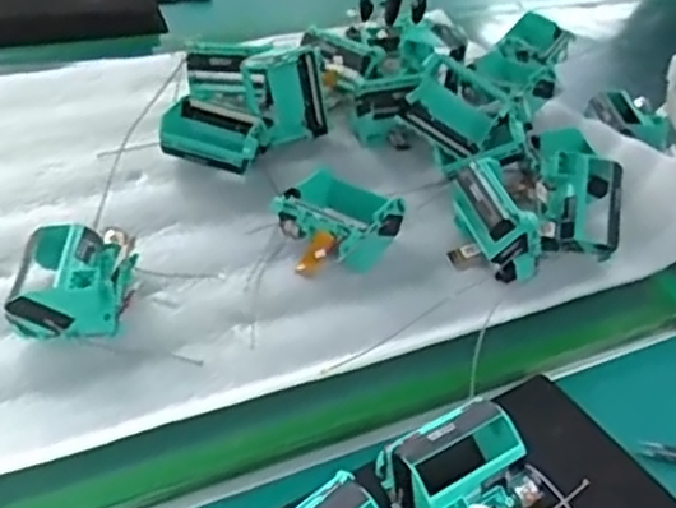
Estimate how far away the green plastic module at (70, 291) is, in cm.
47.8
